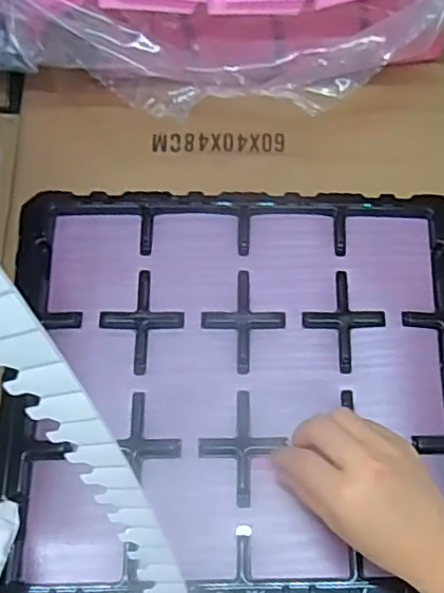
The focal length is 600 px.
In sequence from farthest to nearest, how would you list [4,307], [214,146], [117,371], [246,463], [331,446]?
[214,146]
[117,371]
[246,463]
[331,446]
[4,307]

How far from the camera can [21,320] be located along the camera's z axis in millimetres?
234

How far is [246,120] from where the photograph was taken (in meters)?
0.60

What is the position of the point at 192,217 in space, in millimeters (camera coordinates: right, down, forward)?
(-23, -61, 535)

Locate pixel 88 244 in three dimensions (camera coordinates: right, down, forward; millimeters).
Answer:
(-109, -38, 532)

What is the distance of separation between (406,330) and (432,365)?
0.04 metres

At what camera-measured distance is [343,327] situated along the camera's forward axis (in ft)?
1.59

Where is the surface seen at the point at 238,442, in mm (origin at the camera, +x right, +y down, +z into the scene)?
(13, 114, 450)

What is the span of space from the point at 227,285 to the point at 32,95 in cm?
27.1

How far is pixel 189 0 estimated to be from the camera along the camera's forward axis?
0.52 meters

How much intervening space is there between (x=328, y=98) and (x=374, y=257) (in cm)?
12.7

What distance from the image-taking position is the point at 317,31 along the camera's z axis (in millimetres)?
594

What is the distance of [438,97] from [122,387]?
1.325ft

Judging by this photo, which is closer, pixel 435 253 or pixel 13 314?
pixel 13 314

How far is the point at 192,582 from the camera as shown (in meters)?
0.39

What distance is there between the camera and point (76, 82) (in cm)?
62.4

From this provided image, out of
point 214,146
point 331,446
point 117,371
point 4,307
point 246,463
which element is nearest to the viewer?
point 4,307

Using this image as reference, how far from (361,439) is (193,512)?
141 mm

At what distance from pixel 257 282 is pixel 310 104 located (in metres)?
0.14

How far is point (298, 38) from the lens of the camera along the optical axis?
0.60 meters

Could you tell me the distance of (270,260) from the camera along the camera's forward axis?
0.52 m

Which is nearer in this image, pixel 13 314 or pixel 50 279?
pixel 13 314

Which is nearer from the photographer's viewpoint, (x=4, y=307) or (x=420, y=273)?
(x=4, y=307)
